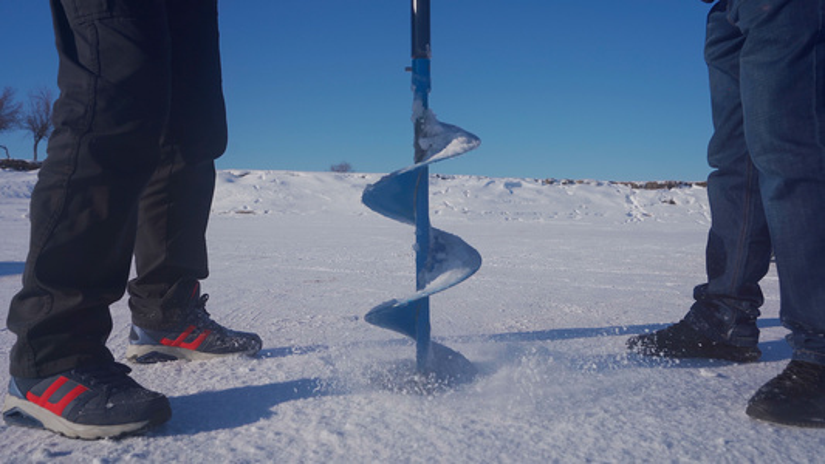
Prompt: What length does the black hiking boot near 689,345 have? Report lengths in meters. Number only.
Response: 0.296

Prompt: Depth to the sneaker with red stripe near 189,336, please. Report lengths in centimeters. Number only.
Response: 148.7

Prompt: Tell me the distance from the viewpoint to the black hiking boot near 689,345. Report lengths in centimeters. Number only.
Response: 153.2

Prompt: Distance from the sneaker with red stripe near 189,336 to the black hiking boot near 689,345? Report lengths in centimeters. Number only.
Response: 109.8

